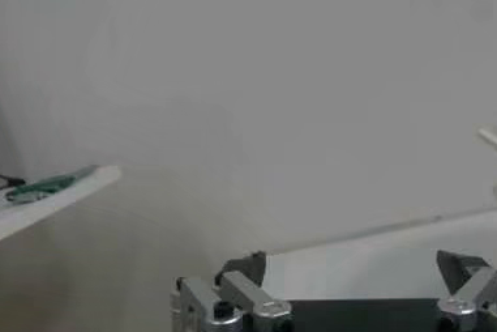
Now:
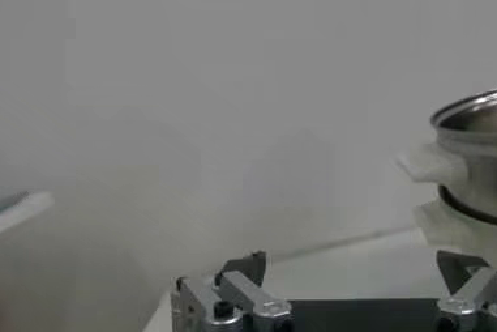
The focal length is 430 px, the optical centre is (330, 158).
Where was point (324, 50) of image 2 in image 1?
[388, 26]
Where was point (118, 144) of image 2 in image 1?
[180, 121]
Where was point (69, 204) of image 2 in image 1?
[134, 179]
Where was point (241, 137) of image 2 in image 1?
[302, 116]
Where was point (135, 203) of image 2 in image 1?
[195, 180]
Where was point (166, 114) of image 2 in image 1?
[228, 91]
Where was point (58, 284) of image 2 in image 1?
[122, 257]
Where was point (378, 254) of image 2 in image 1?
[441, 238]
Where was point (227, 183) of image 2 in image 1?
[286, 162]
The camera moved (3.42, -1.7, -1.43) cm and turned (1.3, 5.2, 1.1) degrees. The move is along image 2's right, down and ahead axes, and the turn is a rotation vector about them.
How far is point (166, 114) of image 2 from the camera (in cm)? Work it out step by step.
Same point in image 1: (228, 91)
Lens distortion: small
With the camera's turn undone = (228, 91) rotated by (-1.3, -5.2, -1.1) degrees = (185, 102)
Disparity in x = 185 - 166 = 19 px
Pixels from centre = 185 - 330 = -145 px
Depth = (focal length × move right - pixels from centre × move ahead) / disparity = (430 × 3.42 - (-145) × (-1.43)) / 19 = (1470.6 - 207.35) / 19 = 1263.25 / 19 = 66.5 cm
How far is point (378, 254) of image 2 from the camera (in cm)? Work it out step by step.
Same point in image 1: (441, 238)
Lens distortion: small
With the camera's turn undone = (441, 238) rotated by (-1.3, -5.2, -1.1) degrees = (402, 245)
Disparity in x = 402 - 378 = 24 px
Pixels from centre = 402 - 330 = 72 px
Depth = (focal length × move right - pixels from centre × move ahead) / disparity = (430 × 3.42 - 72 × (-1.43)) / 24 = (1470.6 - (-102.96)) / 24 = 1573.56 / 24 = 65.6 cm
